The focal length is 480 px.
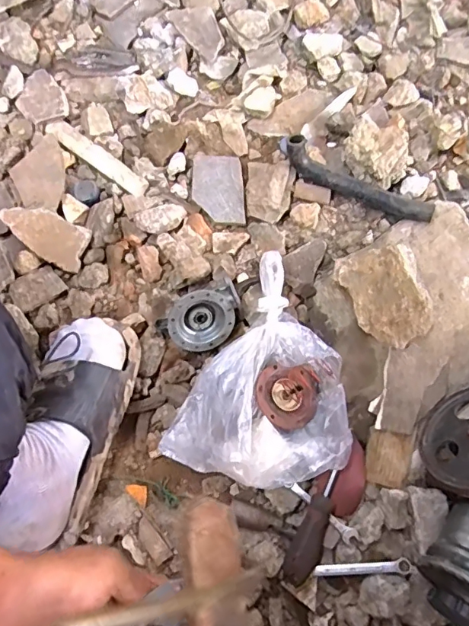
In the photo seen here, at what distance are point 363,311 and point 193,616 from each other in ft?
1.246

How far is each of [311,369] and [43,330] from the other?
13.08 inches

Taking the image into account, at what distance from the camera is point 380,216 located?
64.9cm

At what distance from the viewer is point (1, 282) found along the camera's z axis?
0.609 metres

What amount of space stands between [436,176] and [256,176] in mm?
248

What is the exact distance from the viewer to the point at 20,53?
68.3 cm

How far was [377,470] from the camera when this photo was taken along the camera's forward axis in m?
0.555

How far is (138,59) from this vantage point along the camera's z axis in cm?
70.2

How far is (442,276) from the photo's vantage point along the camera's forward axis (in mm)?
605

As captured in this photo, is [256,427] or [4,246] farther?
[4,246]

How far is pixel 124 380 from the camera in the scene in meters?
0.544

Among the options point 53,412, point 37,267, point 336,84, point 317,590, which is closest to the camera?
point 53,412

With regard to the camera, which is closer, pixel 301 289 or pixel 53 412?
pixel 53 412

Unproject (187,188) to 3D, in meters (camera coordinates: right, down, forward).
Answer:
(-0.063, -0.168, 0.650)

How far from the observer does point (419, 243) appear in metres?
0.621

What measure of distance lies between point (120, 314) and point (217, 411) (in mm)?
180

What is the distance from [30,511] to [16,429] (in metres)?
0.095

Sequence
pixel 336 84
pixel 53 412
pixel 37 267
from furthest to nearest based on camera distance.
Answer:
pixel 336 84 → pixel 37 267 → pixel 53 412

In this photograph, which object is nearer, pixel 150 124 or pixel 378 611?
pixel 378 611

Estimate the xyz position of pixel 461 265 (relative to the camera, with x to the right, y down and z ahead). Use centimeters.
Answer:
(28.7, -6.0, 61.0)

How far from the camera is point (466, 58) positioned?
0.715m

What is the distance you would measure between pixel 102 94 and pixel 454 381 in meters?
0.609

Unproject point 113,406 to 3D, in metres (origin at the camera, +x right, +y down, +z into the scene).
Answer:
(-0.134, 0.103, 0.534)
